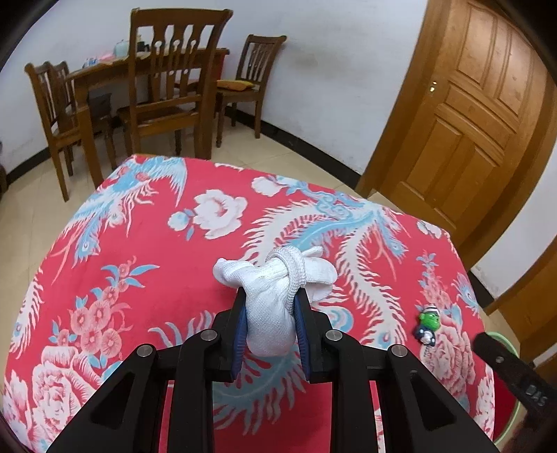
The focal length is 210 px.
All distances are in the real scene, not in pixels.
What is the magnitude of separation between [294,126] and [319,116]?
0.241 m

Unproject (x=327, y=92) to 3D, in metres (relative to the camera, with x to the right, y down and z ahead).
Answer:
(0.364, -0.987, 1.176)

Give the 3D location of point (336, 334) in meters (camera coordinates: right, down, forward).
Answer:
(0.025, 0.038, 0.076)

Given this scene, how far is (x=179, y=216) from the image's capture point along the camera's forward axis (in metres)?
0.207

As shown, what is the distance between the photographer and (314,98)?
1265mm

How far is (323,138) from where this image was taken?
1.392 metres

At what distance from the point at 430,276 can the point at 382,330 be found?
12.6cm

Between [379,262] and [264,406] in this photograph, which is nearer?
[264,406]

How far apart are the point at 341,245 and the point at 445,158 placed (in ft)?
4.541

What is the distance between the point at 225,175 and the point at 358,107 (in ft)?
4.144

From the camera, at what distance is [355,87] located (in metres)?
1.030

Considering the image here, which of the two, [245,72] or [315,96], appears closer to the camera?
[315,96]

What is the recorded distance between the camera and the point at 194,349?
0.066 meters

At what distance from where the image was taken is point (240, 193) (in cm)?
25.0

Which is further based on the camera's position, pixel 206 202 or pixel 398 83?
pixel 398 83

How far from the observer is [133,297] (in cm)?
14.0

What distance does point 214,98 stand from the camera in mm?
1006

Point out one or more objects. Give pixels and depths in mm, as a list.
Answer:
- white glove (275, 289): 108 mm
